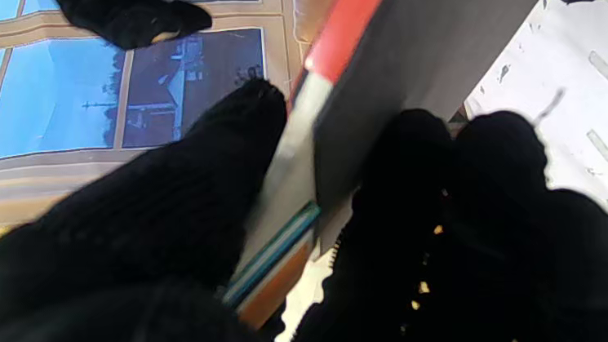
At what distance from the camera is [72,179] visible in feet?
1.97

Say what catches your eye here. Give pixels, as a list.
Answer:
- bat (394, 17)

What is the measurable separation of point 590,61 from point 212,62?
543mm

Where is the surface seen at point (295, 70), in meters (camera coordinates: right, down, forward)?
(-0.015, -0.158, 0.707)

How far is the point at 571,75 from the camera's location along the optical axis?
0.34m

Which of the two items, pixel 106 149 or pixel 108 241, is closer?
pixel 108 241

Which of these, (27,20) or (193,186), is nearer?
(193,186)

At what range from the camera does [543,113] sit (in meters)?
0.38

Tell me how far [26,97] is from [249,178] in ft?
2.45

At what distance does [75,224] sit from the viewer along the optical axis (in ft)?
0.21

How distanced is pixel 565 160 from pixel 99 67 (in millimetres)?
670

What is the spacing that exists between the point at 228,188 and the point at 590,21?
1.117 feet

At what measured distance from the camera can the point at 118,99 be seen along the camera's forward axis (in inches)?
26.91

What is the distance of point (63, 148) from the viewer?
0.64 meters

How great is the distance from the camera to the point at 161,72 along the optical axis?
713mm

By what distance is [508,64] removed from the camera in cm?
42.6

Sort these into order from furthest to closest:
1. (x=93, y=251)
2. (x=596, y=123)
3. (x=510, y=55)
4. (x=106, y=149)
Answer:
(x=106, y=149), (x=510, y=55), (x=596, y=123), (x=93, y=251)

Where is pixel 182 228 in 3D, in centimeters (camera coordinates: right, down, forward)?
(-1.9, 0.9, 6.8)
